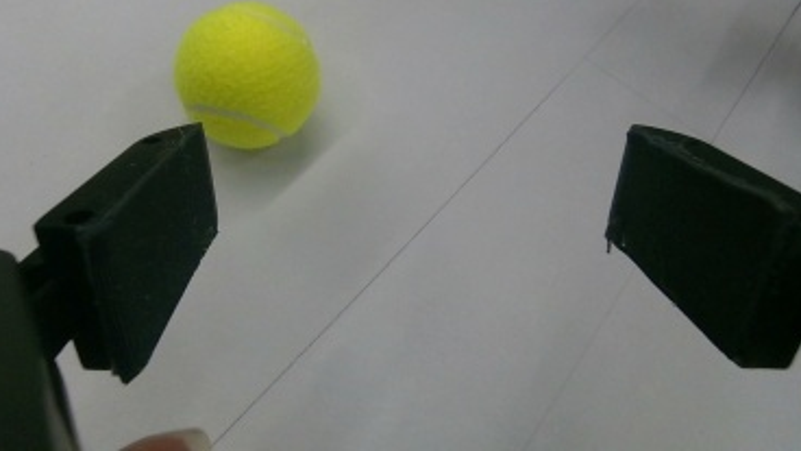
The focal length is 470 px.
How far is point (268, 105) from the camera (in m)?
0.201
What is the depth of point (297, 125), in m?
0.222
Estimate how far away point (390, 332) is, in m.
0.206
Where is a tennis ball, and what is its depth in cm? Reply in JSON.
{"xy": [247, 64], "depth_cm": 19.3}
